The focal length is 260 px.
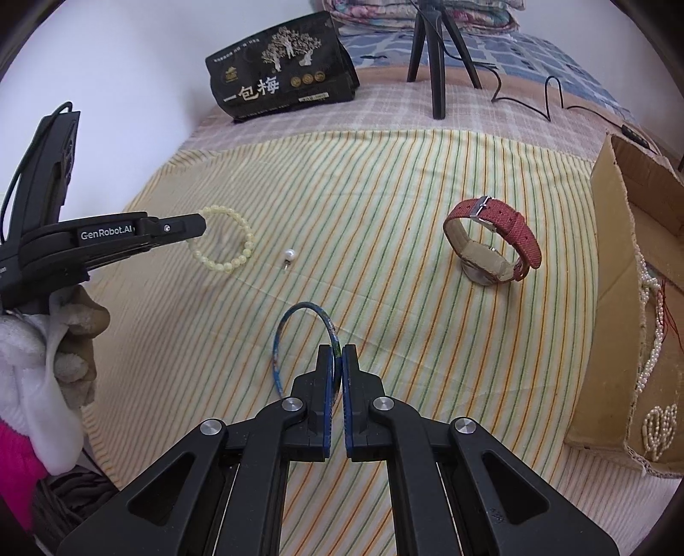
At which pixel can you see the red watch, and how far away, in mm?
[492,240], 165 mm

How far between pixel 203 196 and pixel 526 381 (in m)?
0.366

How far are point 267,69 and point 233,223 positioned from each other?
275mm

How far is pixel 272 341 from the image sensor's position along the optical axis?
0.178m

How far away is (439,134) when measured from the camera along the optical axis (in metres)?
0.225

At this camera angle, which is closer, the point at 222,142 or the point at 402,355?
the point at 402,355

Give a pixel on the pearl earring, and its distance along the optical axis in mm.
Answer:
[290, 255], 201 mm

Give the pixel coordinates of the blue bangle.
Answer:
(299, 338)

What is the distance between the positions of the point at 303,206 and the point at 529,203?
0.198 m

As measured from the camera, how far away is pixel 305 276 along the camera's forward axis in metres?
0.194

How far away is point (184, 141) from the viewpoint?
0.430m

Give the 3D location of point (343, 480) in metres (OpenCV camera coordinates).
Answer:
(0.004, 0.116, 0.125)

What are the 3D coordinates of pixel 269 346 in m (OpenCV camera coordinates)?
(-0.047, 0.044, 0.177)

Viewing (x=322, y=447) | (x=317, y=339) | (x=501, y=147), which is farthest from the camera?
(x=501, y=147)

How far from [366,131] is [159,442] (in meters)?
0.372

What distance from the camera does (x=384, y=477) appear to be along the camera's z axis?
0.120 meters

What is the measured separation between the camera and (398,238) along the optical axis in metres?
0.186

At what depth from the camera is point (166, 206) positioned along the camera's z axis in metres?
0.311

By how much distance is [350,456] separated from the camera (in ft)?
0.216

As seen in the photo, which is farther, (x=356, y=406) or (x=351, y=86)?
(x=351, y=86)

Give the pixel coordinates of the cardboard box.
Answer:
[616,265]
